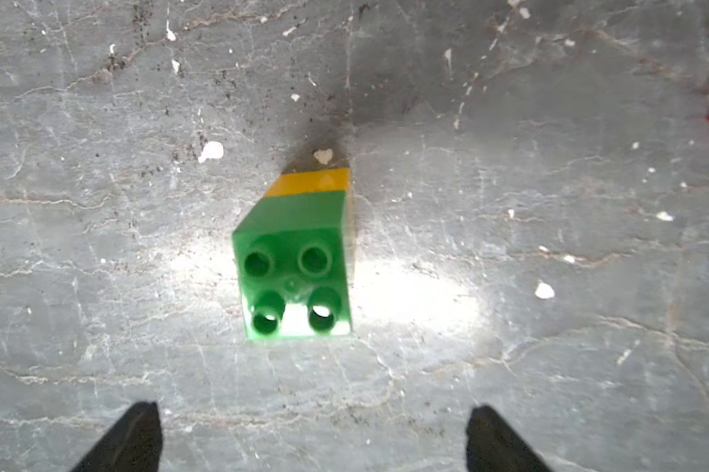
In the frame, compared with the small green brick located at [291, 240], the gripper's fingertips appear lower.
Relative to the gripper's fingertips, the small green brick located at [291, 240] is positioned 9 millimeters left, 18 millimeters up and 40 millimeters forward.
